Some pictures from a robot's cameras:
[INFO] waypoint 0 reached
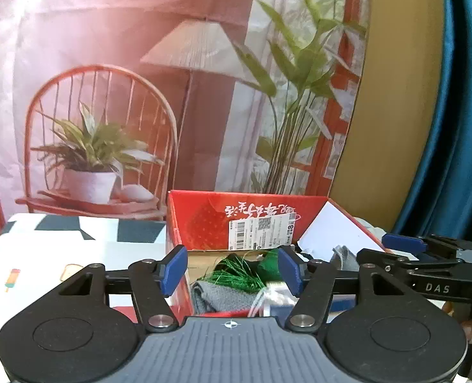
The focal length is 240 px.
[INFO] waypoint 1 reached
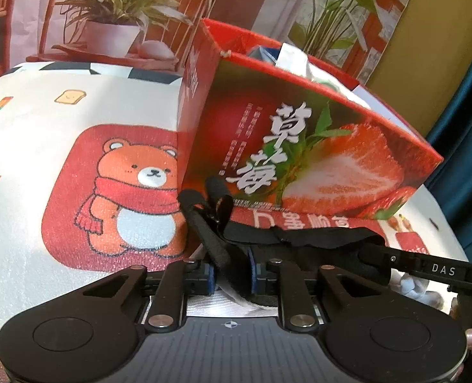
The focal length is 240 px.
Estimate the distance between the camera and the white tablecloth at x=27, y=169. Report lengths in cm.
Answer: I'd estimate 15.6 centimeters.
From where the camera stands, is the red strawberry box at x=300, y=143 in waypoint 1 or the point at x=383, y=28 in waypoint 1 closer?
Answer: The red strawberry box at x=300, y=143 in waypoint 1 is closer to the camera.
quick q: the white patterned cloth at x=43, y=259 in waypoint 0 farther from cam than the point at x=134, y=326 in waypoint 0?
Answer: Yes
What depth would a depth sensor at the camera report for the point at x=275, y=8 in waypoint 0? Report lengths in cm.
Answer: Maybe 44.8 centimeters.
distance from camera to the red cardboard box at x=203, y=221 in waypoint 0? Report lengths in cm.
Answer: 37.1 centimeters or so.
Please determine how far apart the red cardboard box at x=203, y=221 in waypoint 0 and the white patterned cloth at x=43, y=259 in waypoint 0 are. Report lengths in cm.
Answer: It comes to 29.0 centimeters.
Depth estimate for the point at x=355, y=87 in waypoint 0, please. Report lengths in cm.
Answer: Approximately 59.1 centimeters.
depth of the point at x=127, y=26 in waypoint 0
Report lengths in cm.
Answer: About 38.0 centimeters from the camera.
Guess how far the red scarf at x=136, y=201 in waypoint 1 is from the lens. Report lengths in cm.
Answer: That's 18.3 centimeters.
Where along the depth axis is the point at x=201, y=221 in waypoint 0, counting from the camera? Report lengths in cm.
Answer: Looks like 37.0 centimeters.
